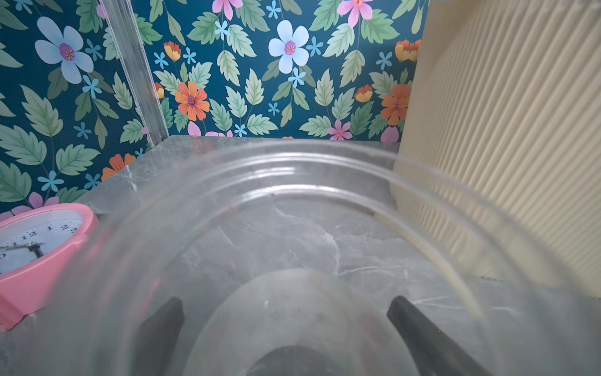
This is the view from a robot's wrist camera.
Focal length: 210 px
Query: Camera-to-point x=362, y=112 range? Round it.
Result: 19 inches.
Query: Camera-to-point x=364, y=43 range? Round it.
Result: 17 inches.
Query: Camera-to-point x=281, y=30 range? Round it.
Result: 17 inches.
Query: Camera-to-point x=479, y=61 range? Round it.
Result: 6 inches.
Query: Camera-to-point x=127, y=178 range? Round it.
Result: 15 inches.
Query: Camera-to-point x=182, y=124 range? Round it.
Result: 22 inches.
Query: Estimate depth: point x=48, y=94. Round it.
Result: 13 inches.
